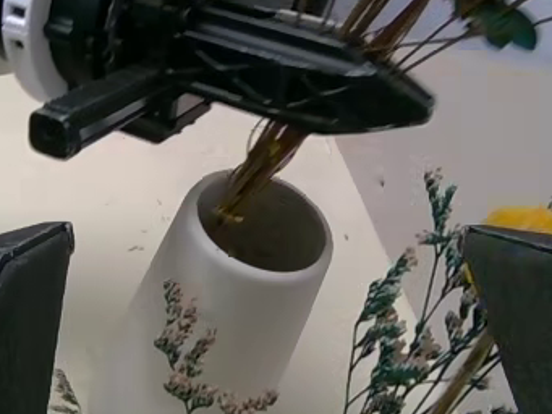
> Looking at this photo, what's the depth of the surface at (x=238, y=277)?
It's 20.8 centimeters away.
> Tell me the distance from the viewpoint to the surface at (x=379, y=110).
I'd estimate 16.9 centimeters.
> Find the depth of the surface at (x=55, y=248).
The camera is 9.1 centimeters from the surface at (x=55, y=248).
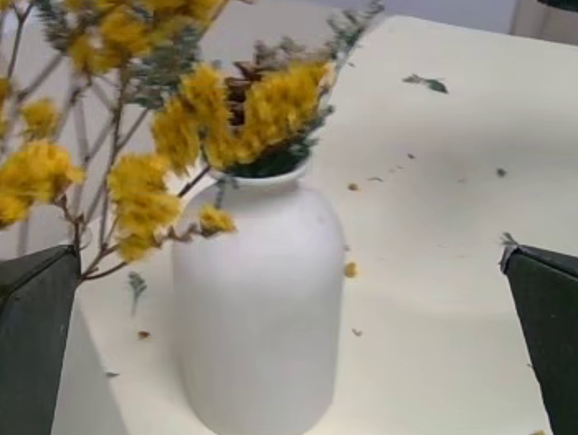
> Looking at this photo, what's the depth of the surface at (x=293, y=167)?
It's 25.7 centimeters away.
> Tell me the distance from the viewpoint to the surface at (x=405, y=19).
I'd estimate 79.7 centimeters.
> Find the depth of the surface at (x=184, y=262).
The camera is 26.6 centimeters from the surface at (x=184, y=262).
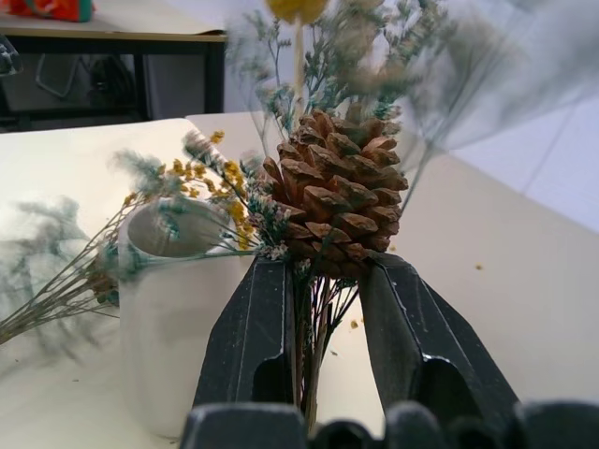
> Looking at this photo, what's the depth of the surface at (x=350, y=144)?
It's 8.5 centimeters away.
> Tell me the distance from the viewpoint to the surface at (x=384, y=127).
I'd estimate 9.5 centimeters.
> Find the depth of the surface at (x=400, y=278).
The camera is 8.0 centimeters from the surface at (x=400, y=278).
